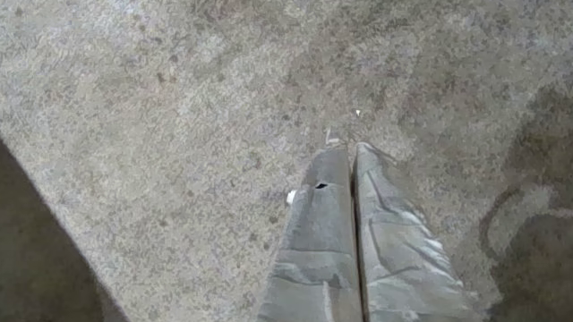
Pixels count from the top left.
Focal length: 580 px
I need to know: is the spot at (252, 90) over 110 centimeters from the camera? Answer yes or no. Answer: no
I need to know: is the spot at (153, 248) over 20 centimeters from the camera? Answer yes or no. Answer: yes
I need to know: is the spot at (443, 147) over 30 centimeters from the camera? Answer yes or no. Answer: yes
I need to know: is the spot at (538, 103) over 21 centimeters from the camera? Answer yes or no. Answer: yes
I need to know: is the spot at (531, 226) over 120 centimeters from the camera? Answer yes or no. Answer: no
